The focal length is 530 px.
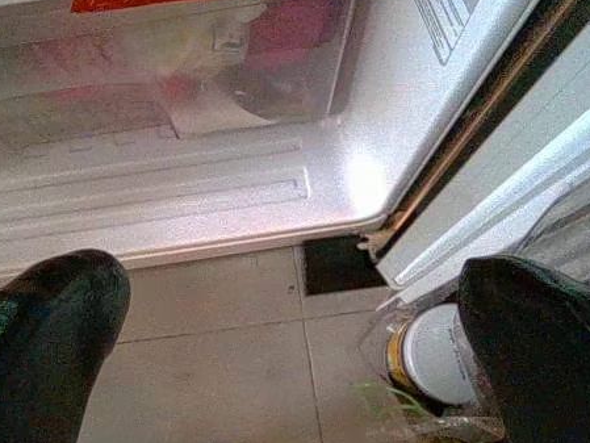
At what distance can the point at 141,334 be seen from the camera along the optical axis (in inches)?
24.42

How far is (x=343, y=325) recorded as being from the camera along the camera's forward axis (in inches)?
25.33

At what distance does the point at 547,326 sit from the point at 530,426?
0.017 m

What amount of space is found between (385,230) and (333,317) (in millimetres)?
125

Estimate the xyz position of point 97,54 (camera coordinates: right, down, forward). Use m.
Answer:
(-0.179, -0.151, 0.473)

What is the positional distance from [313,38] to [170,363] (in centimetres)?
39.5

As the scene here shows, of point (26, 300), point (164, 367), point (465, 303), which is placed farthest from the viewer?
point (164, 367)

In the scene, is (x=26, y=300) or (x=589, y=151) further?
(x=589, y=151)

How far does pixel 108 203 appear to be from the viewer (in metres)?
0.552

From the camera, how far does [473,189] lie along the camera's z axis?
0.393m

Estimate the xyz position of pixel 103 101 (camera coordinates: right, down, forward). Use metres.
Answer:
(-0.199, -0.124, 0.540)

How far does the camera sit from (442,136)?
1.350 feet

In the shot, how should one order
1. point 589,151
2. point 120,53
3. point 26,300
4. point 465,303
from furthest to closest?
point 120,53 > point 589,151 > point 465,303 > point 26,300

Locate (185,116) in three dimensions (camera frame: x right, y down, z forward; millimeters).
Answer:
(-116, -112, 561)

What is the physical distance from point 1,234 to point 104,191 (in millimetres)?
125

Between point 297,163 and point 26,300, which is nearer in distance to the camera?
point 26,300

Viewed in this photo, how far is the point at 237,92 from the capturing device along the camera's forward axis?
558mm

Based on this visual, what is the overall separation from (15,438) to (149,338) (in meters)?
0.587

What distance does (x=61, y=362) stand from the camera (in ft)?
0.240

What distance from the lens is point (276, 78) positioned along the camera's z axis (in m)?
0.547

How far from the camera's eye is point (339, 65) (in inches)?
21.24
